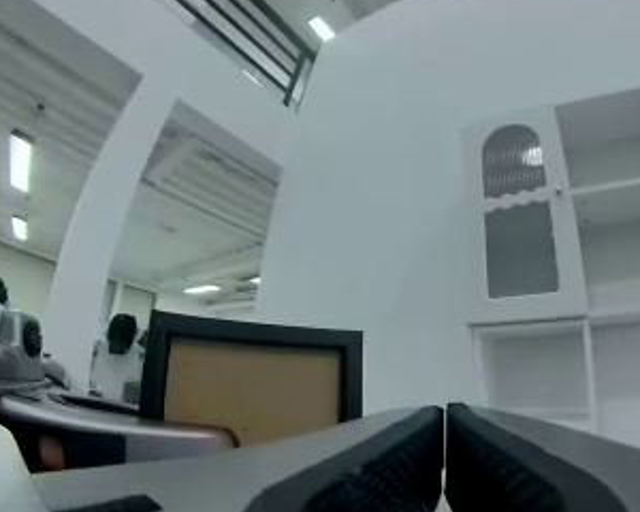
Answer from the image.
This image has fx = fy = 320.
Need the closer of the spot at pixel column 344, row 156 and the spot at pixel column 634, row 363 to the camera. spot at pixel column 634, row 363
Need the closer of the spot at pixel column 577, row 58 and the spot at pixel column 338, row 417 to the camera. spot at pixel column 338, row 417
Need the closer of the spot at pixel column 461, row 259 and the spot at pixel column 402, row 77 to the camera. spot at pixel column 461, row 259
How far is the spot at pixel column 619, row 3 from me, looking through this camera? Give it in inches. 31.2
